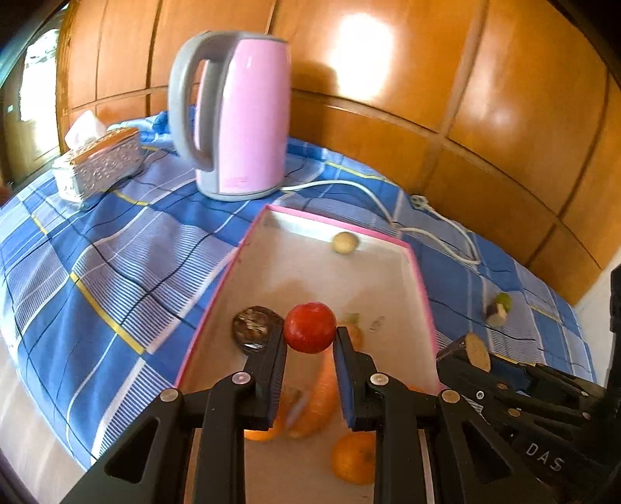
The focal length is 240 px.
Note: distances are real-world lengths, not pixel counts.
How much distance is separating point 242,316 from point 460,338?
15.6 centimetres

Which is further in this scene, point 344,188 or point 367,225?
point 344,188

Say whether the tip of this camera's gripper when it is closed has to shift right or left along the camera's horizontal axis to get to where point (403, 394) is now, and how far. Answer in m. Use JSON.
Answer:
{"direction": "right", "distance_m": 0.033}

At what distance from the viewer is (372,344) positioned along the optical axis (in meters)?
0.20

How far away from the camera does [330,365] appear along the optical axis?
6.19 inches

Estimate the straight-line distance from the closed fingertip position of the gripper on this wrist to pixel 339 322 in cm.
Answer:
8.9

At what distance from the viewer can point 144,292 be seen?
18.5 centimetres

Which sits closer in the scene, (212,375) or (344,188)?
(212,375)

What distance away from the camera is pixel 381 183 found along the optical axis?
432 mm

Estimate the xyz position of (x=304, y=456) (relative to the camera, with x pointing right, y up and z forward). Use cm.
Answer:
(-0.3, -12.6, 12.5)

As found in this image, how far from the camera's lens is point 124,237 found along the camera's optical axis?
23.4cm

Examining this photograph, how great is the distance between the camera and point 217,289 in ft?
0.57

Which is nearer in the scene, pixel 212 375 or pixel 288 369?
pixel 212 375

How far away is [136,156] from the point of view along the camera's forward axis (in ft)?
1.09

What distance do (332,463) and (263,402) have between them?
0.09 metres

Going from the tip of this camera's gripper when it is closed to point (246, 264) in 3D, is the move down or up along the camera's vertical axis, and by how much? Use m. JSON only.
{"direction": "up", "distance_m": 0.040}

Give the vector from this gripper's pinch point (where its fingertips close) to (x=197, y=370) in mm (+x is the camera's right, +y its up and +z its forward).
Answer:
(-76, -34, 11)

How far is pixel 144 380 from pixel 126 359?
0.03m

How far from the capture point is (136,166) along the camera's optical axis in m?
0.35

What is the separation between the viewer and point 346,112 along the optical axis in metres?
0.39

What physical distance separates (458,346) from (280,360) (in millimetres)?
111

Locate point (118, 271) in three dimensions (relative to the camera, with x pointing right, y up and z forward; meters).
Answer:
(-0.203, -0.002, 0.195)

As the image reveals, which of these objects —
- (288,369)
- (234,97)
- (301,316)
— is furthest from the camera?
(234,97)

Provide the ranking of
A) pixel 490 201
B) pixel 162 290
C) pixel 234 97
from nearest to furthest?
pixel 162 290, pixel 234 97, pixel 490 201

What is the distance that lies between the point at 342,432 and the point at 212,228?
253 millimetres

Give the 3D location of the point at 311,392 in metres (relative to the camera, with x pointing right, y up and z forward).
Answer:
(0.002, -0.090, 0.159)

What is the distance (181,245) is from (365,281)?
8.31 inches
